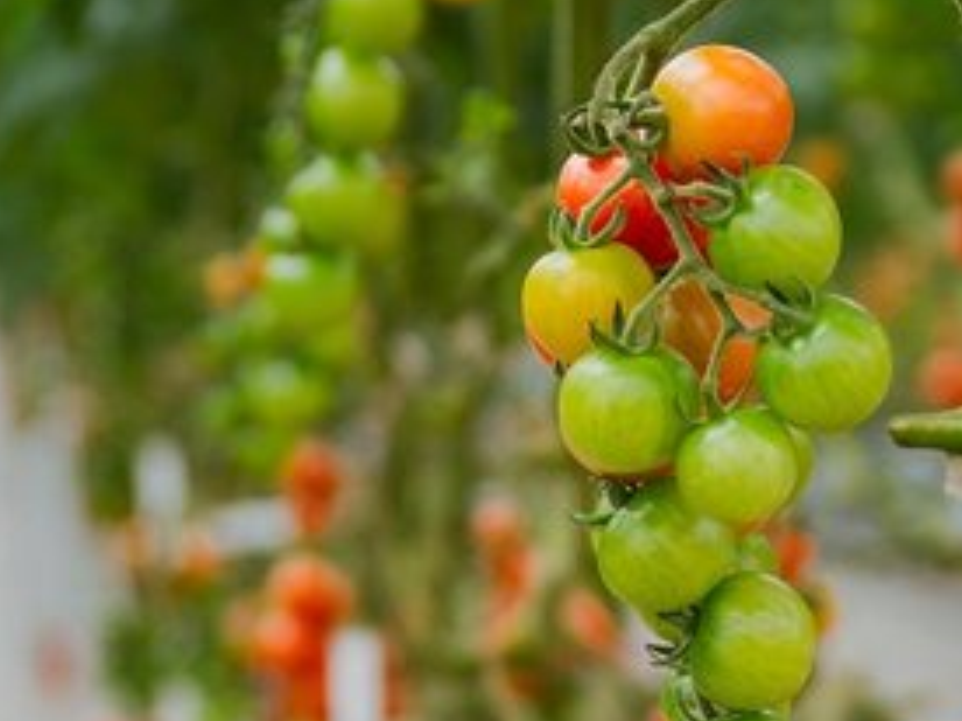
the unripe tomato at (x=722, y=110) real width: 3 cm
the green tomato at (x=662, y=551) real width: 3 cm
the unripe tomato at (x=722, y=110)–the tomato cluster at (x=704, y=404) distance: 7 cm
distance from camera to the tomato cluster at (x=704, y=404): 63 cm
the green tomato at (x=662, y=551) range from camera: 63 cm
the unripe tomato at (x=722, y=110) camera depth: 62 cm
